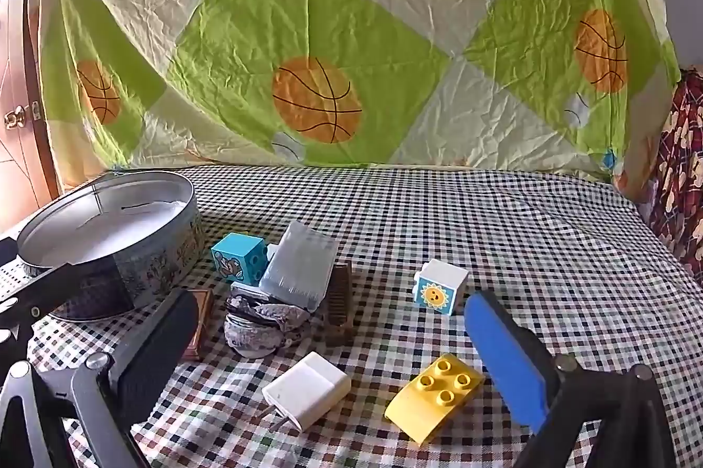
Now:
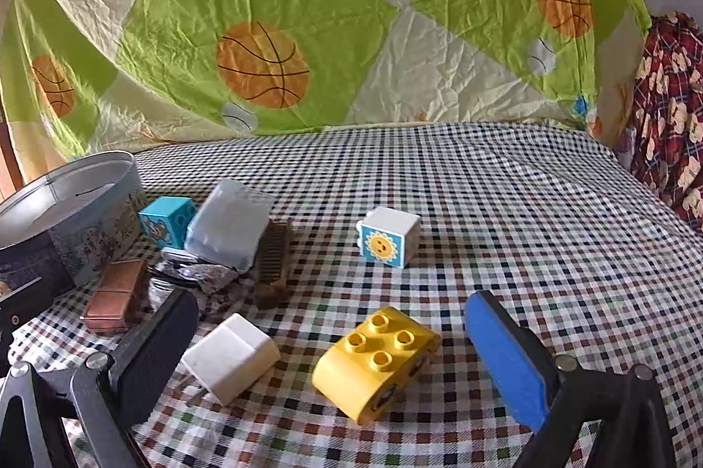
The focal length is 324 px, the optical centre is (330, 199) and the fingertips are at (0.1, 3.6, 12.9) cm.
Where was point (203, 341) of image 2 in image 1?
[285, 376]
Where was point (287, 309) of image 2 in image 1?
[353, 348]
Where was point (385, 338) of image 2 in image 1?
[448, 380]
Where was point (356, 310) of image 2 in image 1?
[413, 351]
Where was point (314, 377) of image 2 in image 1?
[388, 410]
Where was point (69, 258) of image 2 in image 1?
[130, 282]
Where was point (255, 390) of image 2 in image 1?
[329, 418]
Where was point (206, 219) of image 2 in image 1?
[280, 261]
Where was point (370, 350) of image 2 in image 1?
[437, 389]
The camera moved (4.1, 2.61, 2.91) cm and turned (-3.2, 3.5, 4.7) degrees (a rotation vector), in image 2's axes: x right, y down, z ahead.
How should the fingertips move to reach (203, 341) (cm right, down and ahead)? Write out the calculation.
Match in image 1: (285, 376)
Lens distortion: too large to triangulate
Depth ≈ 16.2 cm
Right of the camera ≈ -7.3 cm
Down from the camera ≈ 8.2 cm
From the fingertips = (right, down, depth) - fingertips = (-7.3, 8.2, 16.2) - (0.1, 3.6, 12.9) = (-7.4, 4.6, 3.3) cm
Between the fingers? no
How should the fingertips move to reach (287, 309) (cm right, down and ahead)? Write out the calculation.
Match in image 1: (353, 348)
Lens distortion: too large to triangulate
Depth ≈ 20.9 cm
Right of the camera ≈ -2.9 cm
Down from the camera ≈ 7.5 cm
From the fingertips = (right, down, depth) - fingertips = (-2.9, 7.5, 20.9) - (0.1, 3.6, 12.9) = (-3.0, 3.9, 8.0) cm
Between the fingers? no
